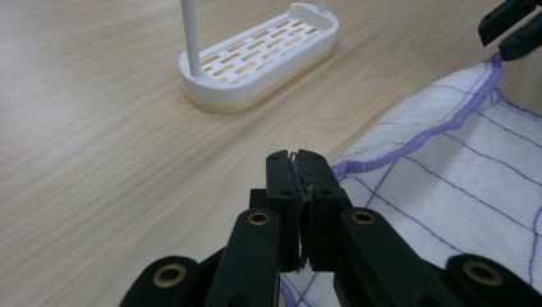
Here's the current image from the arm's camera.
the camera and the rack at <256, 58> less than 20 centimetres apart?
No

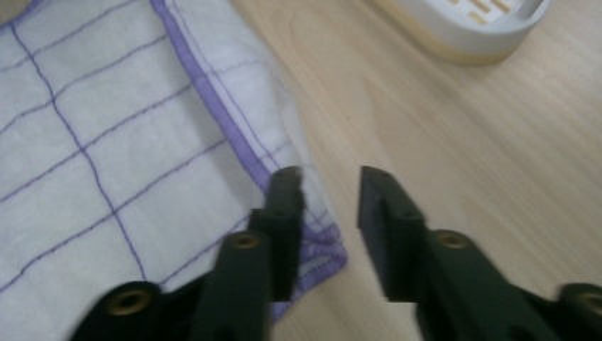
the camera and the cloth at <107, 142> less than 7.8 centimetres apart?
No

